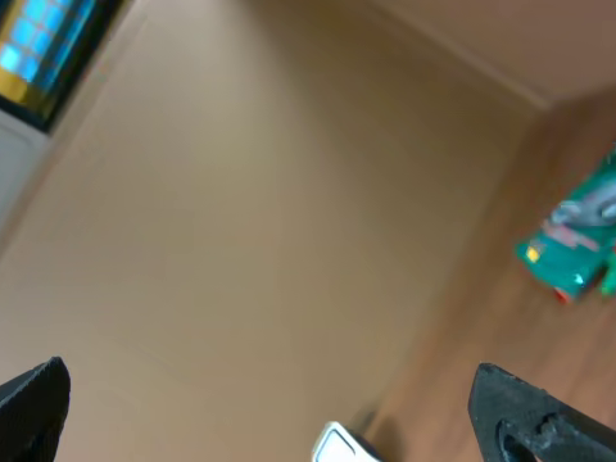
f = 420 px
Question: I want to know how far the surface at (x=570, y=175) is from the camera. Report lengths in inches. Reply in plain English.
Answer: The surface at (x=570, y=175) has a depth from the camera of 26.1 inches.

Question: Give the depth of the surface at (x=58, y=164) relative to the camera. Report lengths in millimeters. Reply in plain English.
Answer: From the viewpoint of this photo, the surface at (x=58, y=164) is 716 millimeters away.

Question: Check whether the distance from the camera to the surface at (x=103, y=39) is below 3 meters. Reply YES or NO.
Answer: YES

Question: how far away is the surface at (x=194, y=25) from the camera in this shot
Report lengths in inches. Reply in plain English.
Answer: The z-distance from the camera to the surface at (x=194, y=25) is 29.4 inches.

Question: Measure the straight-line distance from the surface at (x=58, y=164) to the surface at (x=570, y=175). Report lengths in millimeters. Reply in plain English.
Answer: The distance separating the surface at (x=58, y=164) and the surface at (x=570, y=175) is roughly 851 millimeters.

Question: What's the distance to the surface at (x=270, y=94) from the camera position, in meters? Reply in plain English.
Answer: The range from the camera to the surface at (x=270, y=94) is 0.765 meters.

